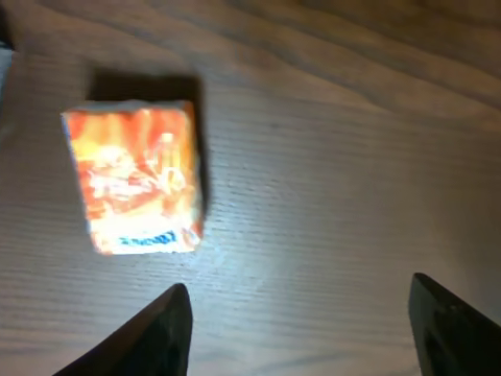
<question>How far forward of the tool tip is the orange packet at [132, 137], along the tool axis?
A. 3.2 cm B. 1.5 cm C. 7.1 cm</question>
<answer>C. 7.1 cm</answer>
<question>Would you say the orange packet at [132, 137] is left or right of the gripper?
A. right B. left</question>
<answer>B. left</answer>
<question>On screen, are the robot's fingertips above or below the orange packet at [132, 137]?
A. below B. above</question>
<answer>A. below</answer>
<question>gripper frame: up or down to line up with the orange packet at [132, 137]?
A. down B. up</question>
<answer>B. up</answer>
